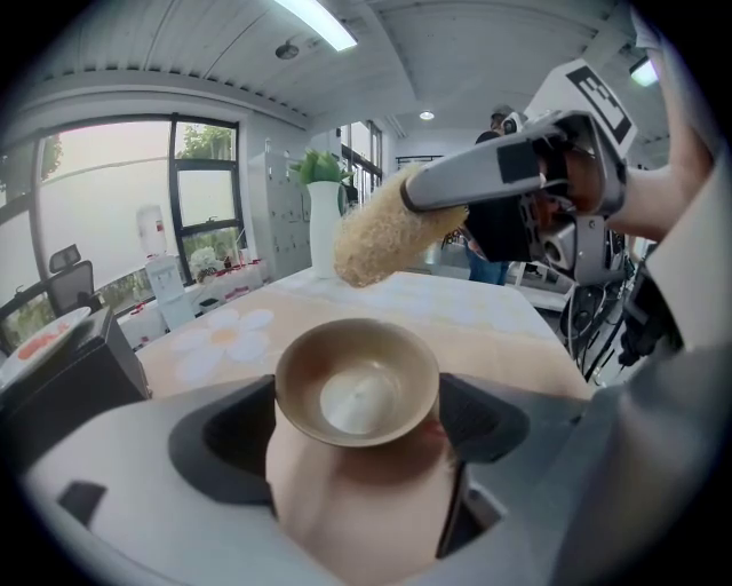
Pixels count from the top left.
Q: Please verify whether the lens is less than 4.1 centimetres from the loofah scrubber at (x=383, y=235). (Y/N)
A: N
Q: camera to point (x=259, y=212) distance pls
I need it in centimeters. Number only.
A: 194.5
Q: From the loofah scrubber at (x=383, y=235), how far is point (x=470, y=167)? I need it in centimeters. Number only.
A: 6.0
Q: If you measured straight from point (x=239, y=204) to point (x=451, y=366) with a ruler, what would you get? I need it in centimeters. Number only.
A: 301.9
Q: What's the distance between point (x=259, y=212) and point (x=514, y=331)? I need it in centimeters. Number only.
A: 260.6
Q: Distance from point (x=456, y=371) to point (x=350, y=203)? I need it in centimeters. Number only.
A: 389.5
